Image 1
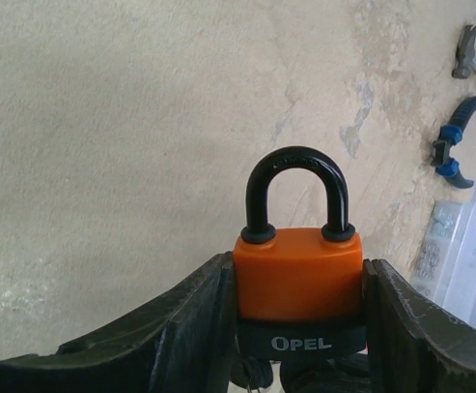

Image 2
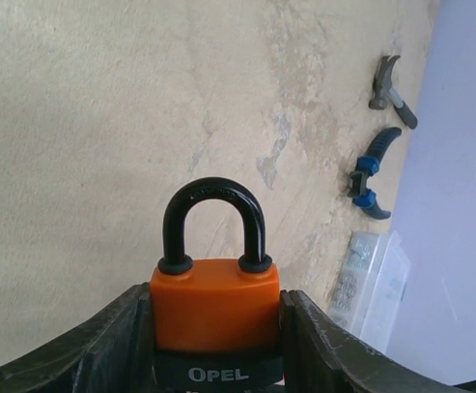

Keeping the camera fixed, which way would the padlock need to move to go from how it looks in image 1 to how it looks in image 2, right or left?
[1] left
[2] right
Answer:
1
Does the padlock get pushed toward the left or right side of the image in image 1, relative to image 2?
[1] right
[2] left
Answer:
1
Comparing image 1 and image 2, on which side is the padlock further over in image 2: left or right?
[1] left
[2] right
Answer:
1
